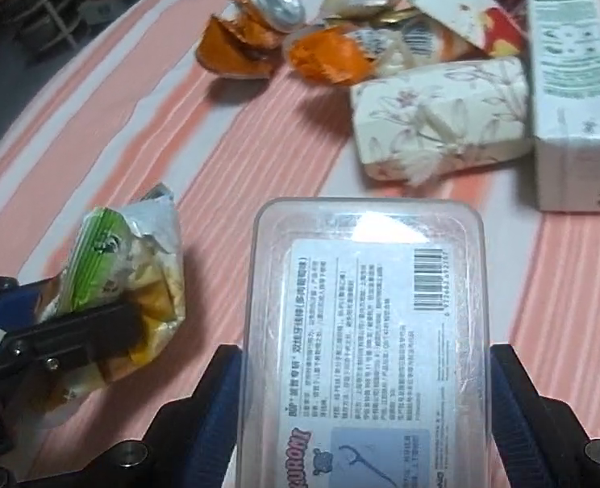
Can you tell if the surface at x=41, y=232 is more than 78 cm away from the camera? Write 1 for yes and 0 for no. 0
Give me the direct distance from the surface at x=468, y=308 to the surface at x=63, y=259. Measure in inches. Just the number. 10.5
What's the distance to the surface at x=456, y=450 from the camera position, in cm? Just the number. 9.4
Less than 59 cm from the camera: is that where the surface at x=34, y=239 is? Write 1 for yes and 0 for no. 1
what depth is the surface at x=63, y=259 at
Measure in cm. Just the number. 29.2
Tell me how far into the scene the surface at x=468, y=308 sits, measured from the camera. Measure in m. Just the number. 0.104
